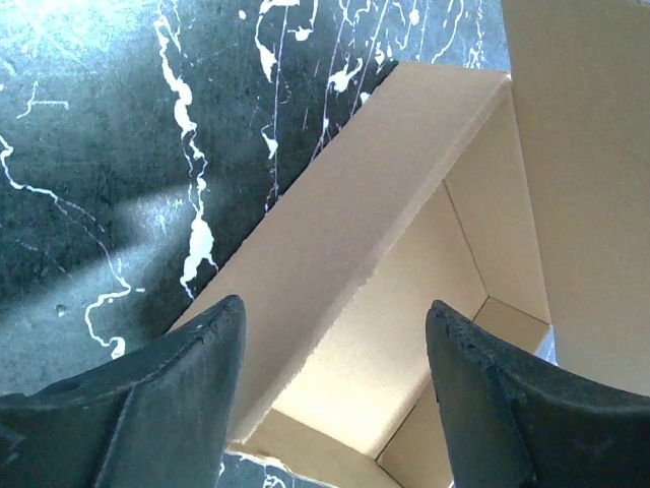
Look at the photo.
Say the depth of the spot at <150, 377>.
3 inches
What's the 3D distance the spot at <572, 389> to the spot at <71, 124>?
6 inches
What's the distance to the spot at <572, 389> from the camera position?
3 inches
Do you think the spot at <496, 26> or the spot at <189, 126> is closer to the camera?
the spot at <189, 126>
Taking depth into account, what's the distance between the spot at <150, 377> and the spot at <146, 205>?
4 inches
Tell me how far it is between the spot at <307, 330> and the spot at <496, 26>.
9 inches
I want to know how far the spot at <307, 330> is from the camera.
6 inches
Which is the more distant of the spot at <146, 205> and the spot at <71, 124>?
the spot at <146, 205>
